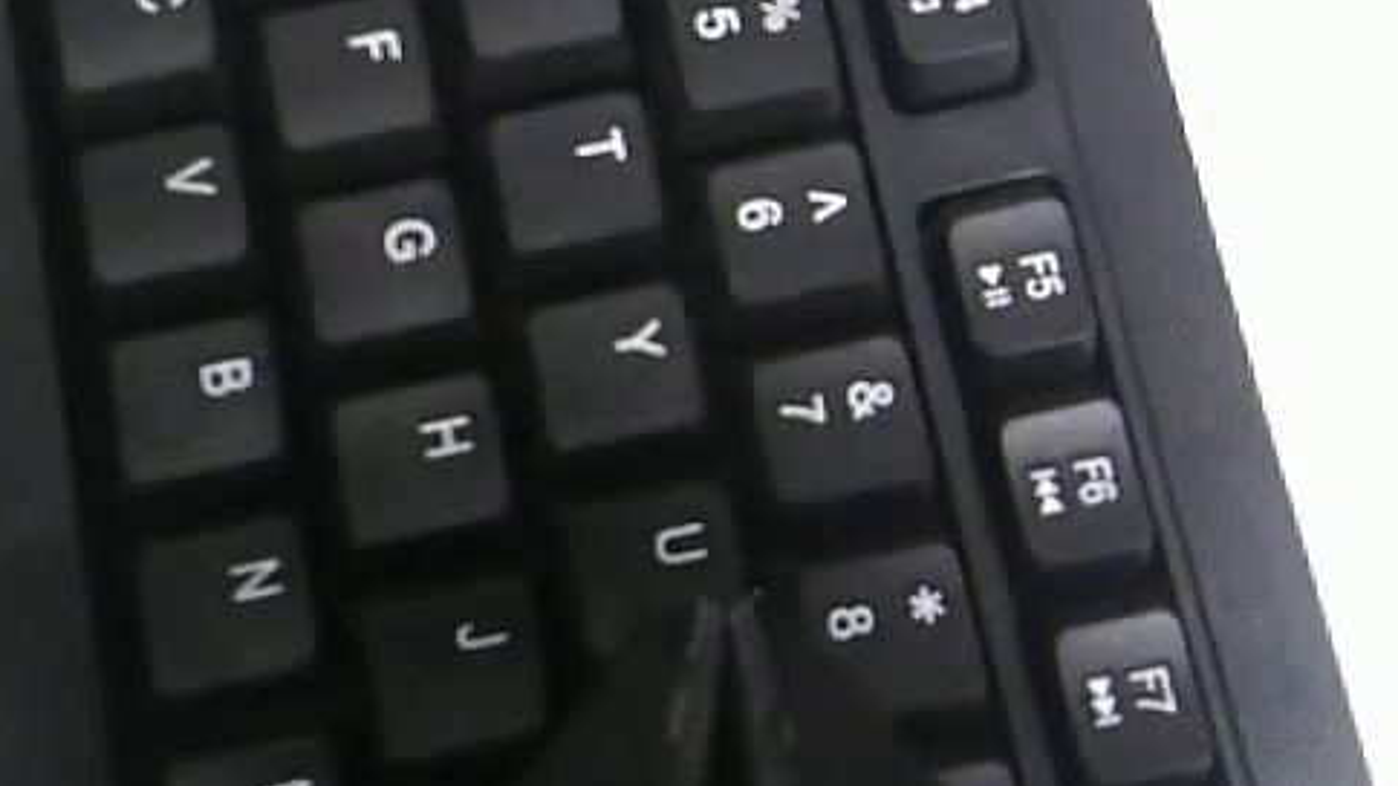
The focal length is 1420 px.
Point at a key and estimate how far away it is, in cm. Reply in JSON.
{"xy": [229, 619], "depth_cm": 12.7}
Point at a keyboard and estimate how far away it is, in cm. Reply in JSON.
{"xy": [440, 209], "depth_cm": 13.3}
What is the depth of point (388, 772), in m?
0.125
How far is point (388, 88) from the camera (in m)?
0.135
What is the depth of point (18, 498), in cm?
13.0
